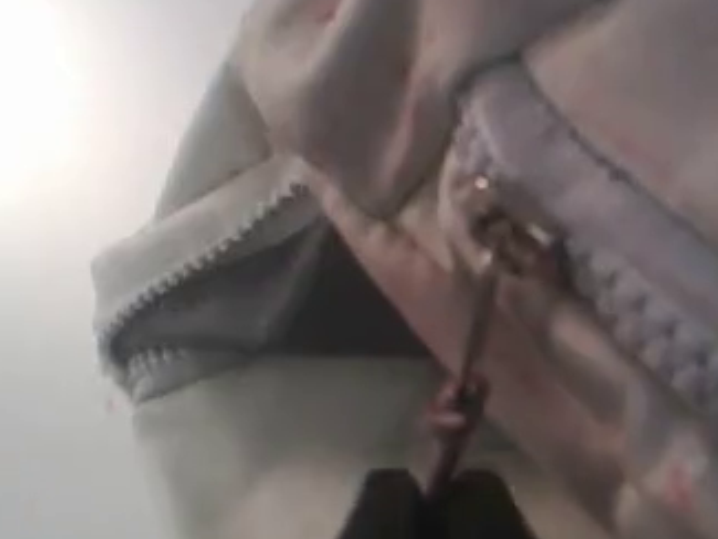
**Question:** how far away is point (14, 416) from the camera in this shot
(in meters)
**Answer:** 0.267 m.

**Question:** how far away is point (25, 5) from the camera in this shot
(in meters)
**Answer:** 0.346 m.

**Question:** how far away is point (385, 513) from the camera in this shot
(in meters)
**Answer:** 0.106 m.

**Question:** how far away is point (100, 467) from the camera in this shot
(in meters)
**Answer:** 0.249 m.

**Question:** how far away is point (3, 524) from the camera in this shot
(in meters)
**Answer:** 0.254 m.

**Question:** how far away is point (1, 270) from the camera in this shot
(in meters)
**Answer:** 0.294 m.

